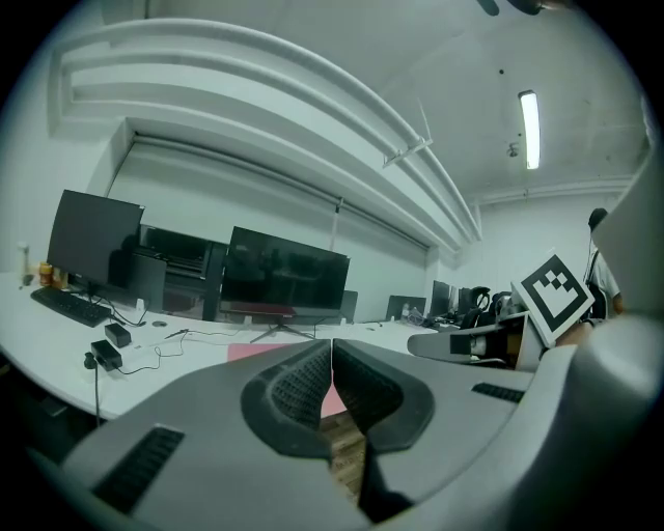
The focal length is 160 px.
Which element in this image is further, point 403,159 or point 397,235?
point 397,235

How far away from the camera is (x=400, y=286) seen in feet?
6.53

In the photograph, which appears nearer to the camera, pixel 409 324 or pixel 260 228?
pixel 260 228

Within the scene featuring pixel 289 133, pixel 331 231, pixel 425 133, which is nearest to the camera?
pixel 289 133

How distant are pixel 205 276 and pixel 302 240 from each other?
75.7cm

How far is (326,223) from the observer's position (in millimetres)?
1365

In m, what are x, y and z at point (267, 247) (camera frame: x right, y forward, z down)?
(-0.288, 0.670, -0.073)

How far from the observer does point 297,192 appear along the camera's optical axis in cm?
120.7

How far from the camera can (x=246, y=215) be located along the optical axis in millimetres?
999

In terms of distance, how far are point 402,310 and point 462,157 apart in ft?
8.58

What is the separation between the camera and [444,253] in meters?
2.46

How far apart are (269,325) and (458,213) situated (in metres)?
3.35

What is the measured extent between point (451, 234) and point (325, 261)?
2715 mm

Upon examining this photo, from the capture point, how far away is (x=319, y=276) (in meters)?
0.82

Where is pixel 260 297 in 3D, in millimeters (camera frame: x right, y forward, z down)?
(-319, 665, 150)

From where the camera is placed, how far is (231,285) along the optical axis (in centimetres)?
59.5

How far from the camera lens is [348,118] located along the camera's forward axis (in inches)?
30.64

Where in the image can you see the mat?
(254, 352)
